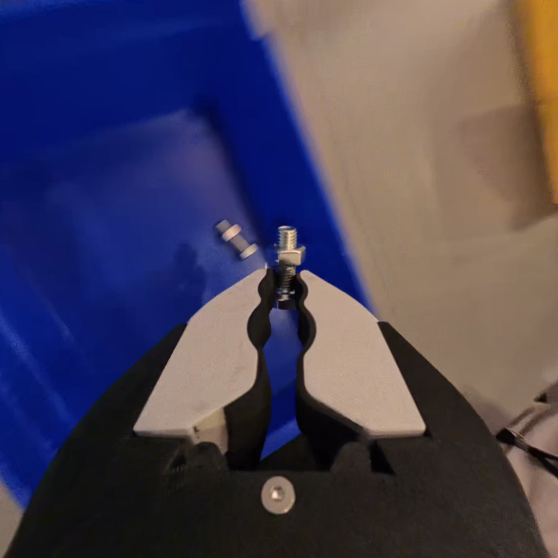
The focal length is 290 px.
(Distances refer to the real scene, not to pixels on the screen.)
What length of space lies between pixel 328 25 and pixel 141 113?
19.3 cm

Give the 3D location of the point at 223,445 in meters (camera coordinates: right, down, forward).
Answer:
(-0.013, 0.040, 0.068)

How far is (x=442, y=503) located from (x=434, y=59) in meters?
0.406

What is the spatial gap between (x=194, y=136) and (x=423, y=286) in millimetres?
279

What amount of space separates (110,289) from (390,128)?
1.014 feet

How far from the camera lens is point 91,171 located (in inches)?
9.13

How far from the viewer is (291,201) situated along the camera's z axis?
0.212 meters

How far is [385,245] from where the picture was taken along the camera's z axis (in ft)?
1.023

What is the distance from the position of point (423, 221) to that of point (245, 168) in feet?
0.671

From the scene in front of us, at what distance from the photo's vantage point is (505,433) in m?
0.388

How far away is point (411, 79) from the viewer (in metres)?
0.310

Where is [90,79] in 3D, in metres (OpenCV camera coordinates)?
(-0.112, -0.118, 0.182)

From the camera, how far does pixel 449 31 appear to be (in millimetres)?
320

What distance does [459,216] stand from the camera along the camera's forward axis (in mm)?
338

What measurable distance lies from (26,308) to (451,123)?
0.432m

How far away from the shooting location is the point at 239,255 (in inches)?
10.41

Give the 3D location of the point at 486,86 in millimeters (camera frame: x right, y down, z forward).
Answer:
(239, -220, 338)

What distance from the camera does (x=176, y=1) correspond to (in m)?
0.160
